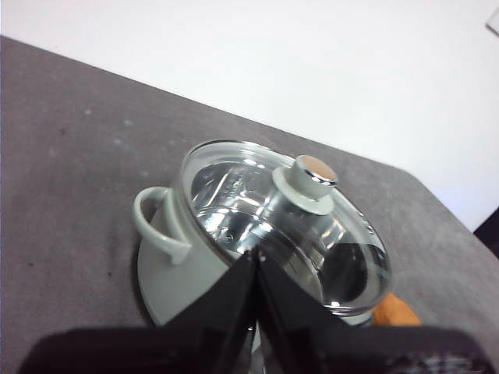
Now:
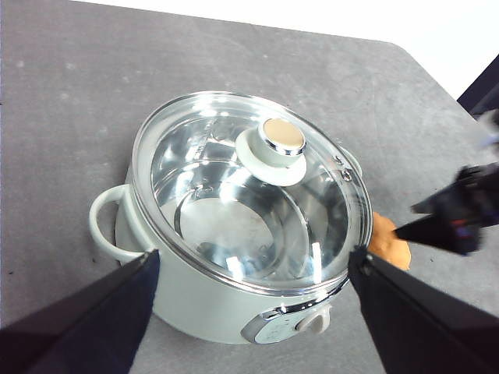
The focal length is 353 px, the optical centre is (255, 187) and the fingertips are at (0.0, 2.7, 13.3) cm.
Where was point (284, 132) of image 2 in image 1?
[319, 167]
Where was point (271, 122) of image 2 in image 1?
[308, 158]
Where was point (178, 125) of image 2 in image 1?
[221, 164]
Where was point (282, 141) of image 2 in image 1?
[317, 172]
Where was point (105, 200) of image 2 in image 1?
[149, 195]
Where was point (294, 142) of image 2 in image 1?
[326, 176]
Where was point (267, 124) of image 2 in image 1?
[305, 158]
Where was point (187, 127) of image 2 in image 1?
[227, 169]
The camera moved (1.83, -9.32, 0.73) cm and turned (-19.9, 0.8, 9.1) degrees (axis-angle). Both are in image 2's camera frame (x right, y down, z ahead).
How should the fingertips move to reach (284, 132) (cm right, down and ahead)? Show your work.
In image 1: (319, 167)
Lens distortion: small
Corrected for the turn = (319, 167) rotated by (19.9, -0.8, -9.1) degrees = (305, 26)
Disparity in y = 26 − 132 = -106 px
Pixels from centre = 26 − 187 = -161 px
Depth = (focal length × move down − pixels from centre × move ahead) / disparity = (353 × (-9.32) − (-161) × 0.73) / (-106) = (-3289.96 − (-117.53)) / (-106) = -3172.43 / (-106) = 29.9 cm
Right of the camera = (x − centre x) × depth / focal length = (284 − 255) × 29.9 / 353 = 2.5 cm
Down from the camera = (y − centre y) × depth / focal length = (132 − 187) × 29.9 / 353 = -4.7 cm
From the fingertips = (right, down, depth) − fingertips = (2.5, -4.7, 29.9) − (0.0, 2.7, 13.3) = (2.5, -7.4, 16.6) cm
Is that point where the fingertips would close? no
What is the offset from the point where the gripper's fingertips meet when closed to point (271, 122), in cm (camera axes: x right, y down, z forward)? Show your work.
In image 1: (308, 158)
Lens distortion: small
Corrected for the turn = (308, 158) rotated by (19.9, -0.8, -9.1) degrees = (292, 17)
Disparity in y = 17 − 122 = -105 px
Pixels from centre = 17 − 187 = -170 px
Depth = (focal length × move down − pixels from centre × move ahead) / disparity = (353 × (-9.32) − (-170) × 0.73) / (-105) = (-3289.96 − (-124.1)) / (-105) = -3165.86 / (-105) = 30.2 cm
Right of the camera = (x − centre x) × depth / focal length = (271 − 255) × 30.2 / 353 = 1.4 cm
Down from the camera = (y − centre y) × depth / focal length = (122 − 187) × 30.2 / 353 = -5.6 cm
From the fingertips = (right, down, depth) − fingertips = (1.4, -5.6, 30.2) − (0.0, 2.7, 13.3) = (1.4, -8.3, 16.9) cm
Is that point where the fingertips would close? no
